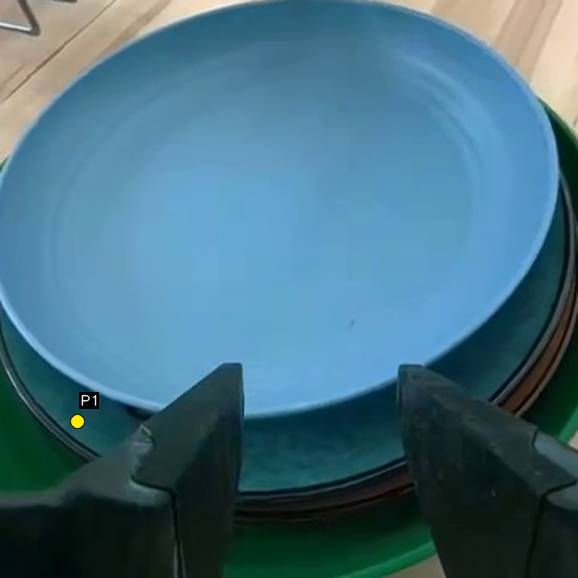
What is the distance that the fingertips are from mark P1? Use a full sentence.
From the fingertips, the distance to mark P1 comes to 9.1 cm.
